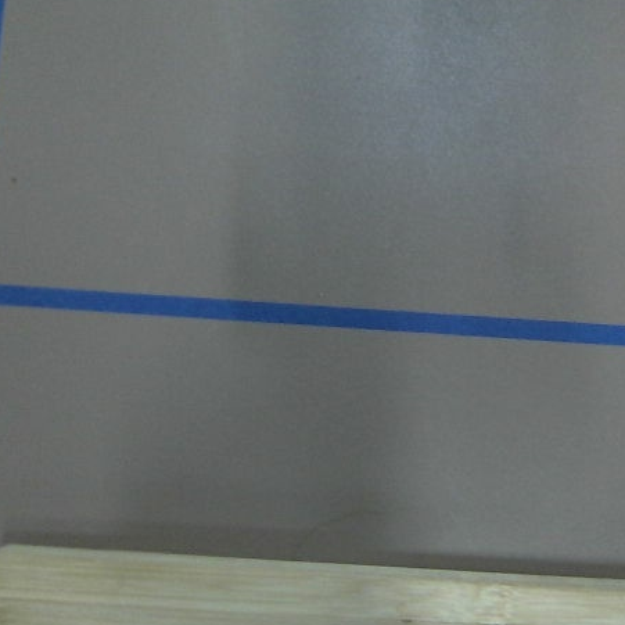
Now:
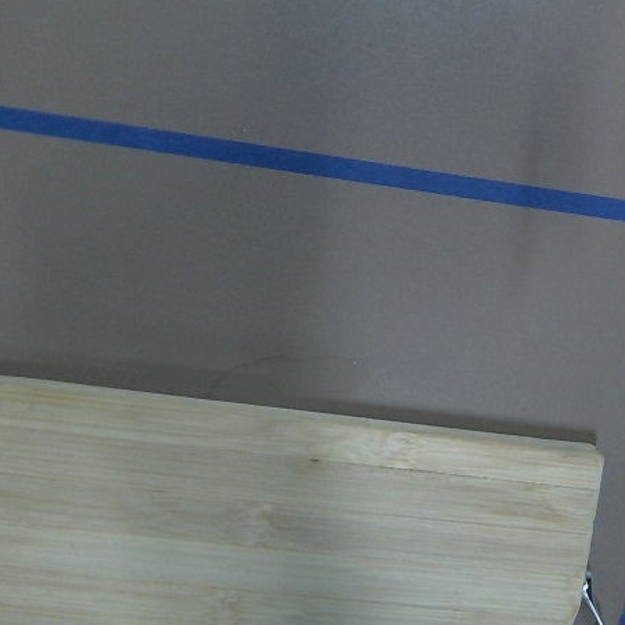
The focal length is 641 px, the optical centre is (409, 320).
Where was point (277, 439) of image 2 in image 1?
[368, 601]
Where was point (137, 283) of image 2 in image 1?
[222, 447]
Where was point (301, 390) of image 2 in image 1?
[386, 544]
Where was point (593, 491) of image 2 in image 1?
out of view
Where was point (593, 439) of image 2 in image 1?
out of view
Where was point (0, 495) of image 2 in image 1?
out of view
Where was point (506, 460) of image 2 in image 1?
[606, 609]
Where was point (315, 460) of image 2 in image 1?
[406, 621]
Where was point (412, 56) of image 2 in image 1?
[472, 213]
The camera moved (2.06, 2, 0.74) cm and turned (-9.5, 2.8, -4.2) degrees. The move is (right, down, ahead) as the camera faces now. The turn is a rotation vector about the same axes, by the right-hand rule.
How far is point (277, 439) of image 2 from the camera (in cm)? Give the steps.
Same point in image 1: (368, 601)
Lens distortion: small
Corrected for the turn = (368, 601) rotated by (9.5, -2.8, 4.2) degrees = (324, 478)
Shift in x = 324 − 277 = 47 px
Pixels from centre = 324 − 409 = -85 px
Depth = (focal length × move right − pixels from centre × move ahead) / shift = (641 × 2.06 − (-85) × 0.74) / 47 = (1320.46 − (-62.9)) / 47 = 1383.36 / 47 = 29.4 cm
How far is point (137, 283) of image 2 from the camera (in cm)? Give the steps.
Same point in image 1: (222, 447)
Lens distortion: small
Corrected for the turn = (222, 447) rotated by (9.5, -2.8, 4.2) degrees = (186, 325)
Shift in x = 186 − 137 = 49 px
Pixels from centre = 186 − 409 = -223 px
Depth = (focal length × move right − pixels from centre × move ahead) / shift = (641 × 2.06 − (-223) × 0.74) / 49 = (1320.46 − (-165.02)) / 49 = 1485.48 / 49 = 30.3 cm
